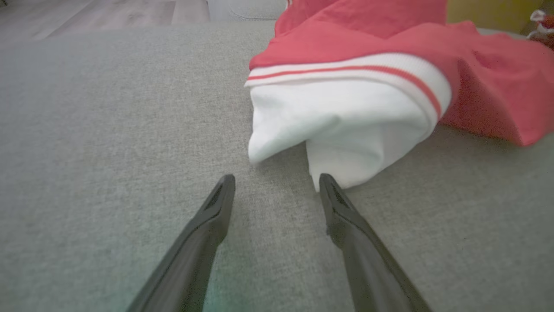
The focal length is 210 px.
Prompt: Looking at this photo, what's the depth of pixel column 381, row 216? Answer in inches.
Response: 4.1 inches

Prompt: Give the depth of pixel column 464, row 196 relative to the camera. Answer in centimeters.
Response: 11.4 centimeters

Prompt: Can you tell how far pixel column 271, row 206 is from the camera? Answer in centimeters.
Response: 10.4 centimeters

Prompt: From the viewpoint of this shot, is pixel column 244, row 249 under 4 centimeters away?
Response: nope

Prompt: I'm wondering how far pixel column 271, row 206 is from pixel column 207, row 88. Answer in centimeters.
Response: 10.7 centimeters

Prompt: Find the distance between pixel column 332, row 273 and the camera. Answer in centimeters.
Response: 9.0 centimeters

